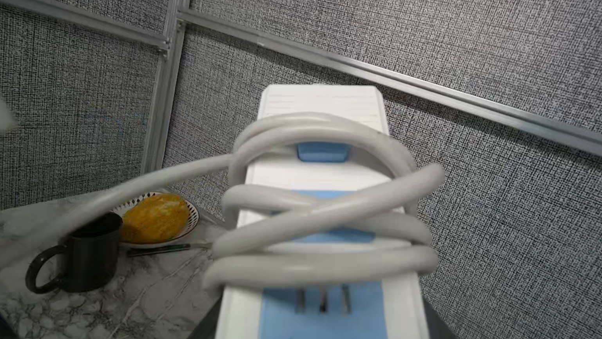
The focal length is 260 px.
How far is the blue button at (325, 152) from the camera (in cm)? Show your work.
Actual size ≈ 1.8 cm
Edge pixels: (296, 151), (349, 153)
Apparent size = √((349 - 296)² + (153 - 151)²) = 53 px
Depth = focal length · actual size / apparent size = 260 · 1.8 / 53 = 8.8 cm
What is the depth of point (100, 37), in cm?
63.6
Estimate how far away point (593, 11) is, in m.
0.418
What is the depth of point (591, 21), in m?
0.420
